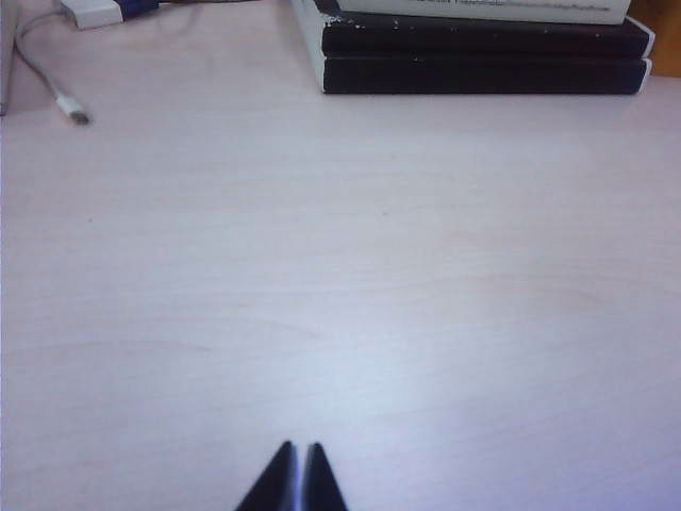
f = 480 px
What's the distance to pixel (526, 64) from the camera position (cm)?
Around 40.2 centimeters
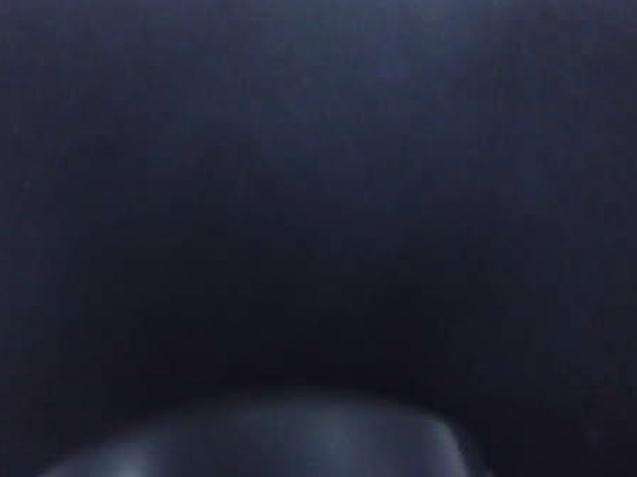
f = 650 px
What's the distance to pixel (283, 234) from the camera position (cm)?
Around 11.2 centimeters
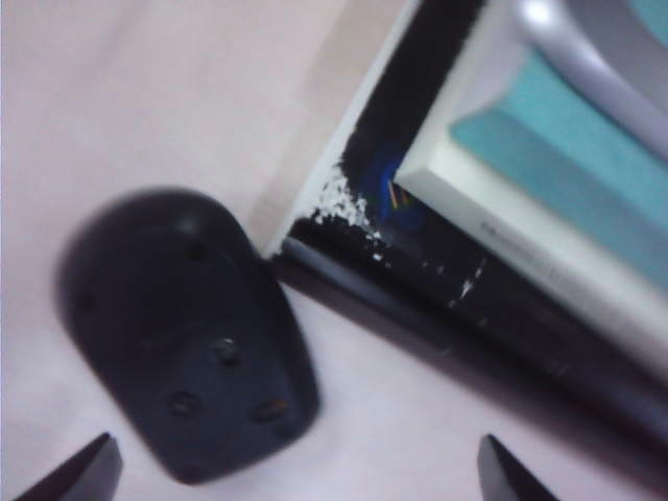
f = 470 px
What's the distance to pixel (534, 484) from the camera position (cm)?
Around 8.1 centimeters
